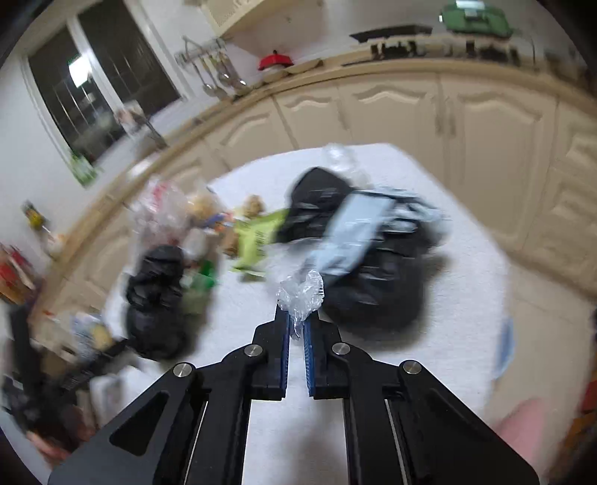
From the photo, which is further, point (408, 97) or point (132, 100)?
point (132, 100)

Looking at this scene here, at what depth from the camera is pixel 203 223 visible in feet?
0.834

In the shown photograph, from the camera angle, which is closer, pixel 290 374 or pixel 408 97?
pixel 290 374

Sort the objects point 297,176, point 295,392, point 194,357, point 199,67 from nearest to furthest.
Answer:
point 295,392, point 194,357, point 297,176, point 199,67

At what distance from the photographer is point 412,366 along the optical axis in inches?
2.56

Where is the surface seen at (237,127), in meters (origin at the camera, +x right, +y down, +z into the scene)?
(-0.244, -0.519, 0.897)

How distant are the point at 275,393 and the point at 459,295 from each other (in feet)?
0.435

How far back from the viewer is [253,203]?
28.9 centimetres

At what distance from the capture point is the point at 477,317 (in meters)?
0.107

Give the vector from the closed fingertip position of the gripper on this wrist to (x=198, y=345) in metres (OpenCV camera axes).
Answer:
(-0.089, 0.057, 0.058)

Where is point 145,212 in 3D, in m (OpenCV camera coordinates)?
(-0.154, -0.034, 0.204)

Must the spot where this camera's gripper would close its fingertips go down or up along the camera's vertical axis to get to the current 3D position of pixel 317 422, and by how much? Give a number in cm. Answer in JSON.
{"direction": "down", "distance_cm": 7.3}

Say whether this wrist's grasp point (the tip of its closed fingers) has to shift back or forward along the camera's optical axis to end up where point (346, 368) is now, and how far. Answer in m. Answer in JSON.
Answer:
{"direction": "back", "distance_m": 0.058}

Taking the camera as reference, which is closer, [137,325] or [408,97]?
[137,325]

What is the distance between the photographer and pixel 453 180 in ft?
2.174

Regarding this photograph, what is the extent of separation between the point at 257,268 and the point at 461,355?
17.7cm

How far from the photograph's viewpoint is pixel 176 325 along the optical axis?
17.7 centimetres

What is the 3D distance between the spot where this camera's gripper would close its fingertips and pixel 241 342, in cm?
7.7

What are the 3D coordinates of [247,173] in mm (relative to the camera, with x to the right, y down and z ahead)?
(-84, -132, 403)

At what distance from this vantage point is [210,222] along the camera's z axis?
264mm

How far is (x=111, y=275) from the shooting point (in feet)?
2.342

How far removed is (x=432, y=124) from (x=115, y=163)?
5.016 ft

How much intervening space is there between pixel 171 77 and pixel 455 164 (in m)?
1.611

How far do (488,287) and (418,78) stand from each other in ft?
2.237

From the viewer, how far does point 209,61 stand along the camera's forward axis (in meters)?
1.083

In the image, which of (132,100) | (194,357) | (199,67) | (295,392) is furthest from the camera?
(199,67)

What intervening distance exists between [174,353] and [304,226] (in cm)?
17.0
